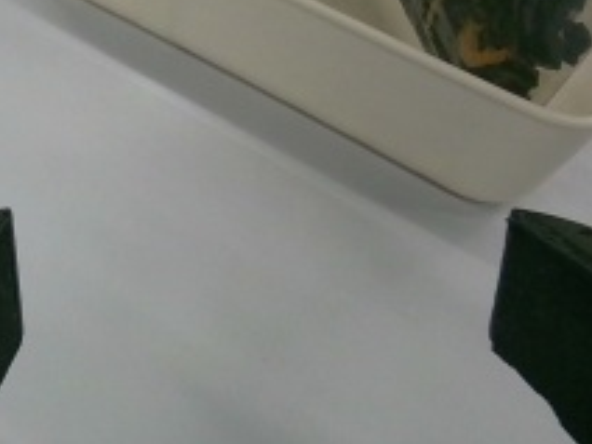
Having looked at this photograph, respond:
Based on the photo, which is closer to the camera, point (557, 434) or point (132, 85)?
point (557, 434)

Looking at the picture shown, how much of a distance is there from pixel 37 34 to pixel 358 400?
0.174 metres

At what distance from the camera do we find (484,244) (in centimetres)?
21.0

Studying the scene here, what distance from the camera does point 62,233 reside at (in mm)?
173

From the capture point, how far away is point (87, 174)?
18.8 centimetres

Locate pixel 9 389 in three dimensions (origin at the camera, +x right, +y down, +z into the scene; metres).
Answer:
(-0.072, 0.042, 0.144)

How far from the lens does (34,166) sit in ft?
0.605

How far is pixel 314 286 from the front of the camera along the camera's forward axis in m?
0.185

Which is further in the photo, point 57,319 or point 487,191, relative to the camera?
point 487,191

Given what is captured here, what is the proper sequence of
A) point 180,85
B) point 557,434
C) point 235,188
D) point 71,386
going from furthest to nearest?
point 180,85, point 235,188, point 557,434, point 71,386

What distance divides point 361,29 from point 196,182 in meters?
0.069

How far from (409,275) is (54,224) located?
110mm

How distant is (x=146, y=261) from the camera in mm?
175

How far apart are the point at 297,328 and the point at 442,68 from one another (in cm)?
8.4

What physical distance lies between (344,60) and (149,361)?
0.107 meters

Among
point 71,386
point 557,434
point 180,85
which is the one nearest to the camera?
point 71,386

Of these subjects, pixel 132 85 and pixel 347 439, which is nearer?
pixel 347 439

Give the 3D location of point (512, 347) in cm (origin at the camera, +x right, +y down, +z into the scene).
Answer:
(3.2, 1.9, 9.9)

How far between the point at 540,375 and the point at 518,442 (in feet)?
0.295

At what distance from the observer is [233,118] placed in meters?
0.217

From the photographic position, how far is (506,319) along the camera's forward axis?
0.100 meters

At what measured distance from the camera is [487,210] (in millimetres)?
219

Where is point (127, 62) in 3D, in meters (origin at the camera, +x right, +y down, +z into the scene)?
(-0.064, -0.060, 0.221)
